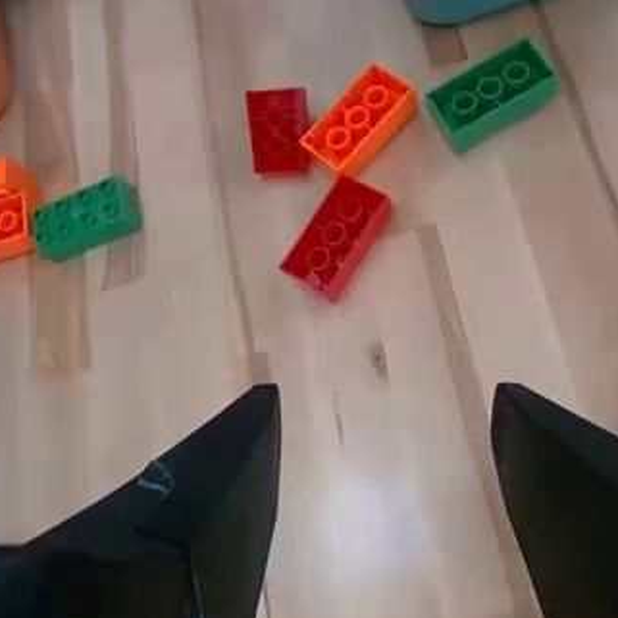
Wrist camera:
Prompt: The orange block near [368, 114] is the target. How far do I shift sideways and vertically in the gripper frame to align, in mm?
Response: Right 4 mm, then up 34 mm

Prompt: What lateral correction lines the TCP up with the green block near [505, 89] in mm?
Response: Right 78 mm

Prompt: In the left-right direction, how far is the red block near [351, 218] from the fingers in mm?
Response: Left 6 mm

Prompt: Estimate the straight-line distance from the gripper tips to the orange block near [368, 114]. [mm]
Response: 277 mm

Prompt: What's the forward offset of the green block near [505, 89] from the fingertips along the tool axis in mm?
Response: 268 mm

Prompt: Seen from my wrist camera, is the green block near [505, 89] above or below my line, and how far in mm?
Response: Up 48 mm

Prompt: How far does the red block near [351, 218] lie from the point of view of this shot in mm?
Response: 340 mm

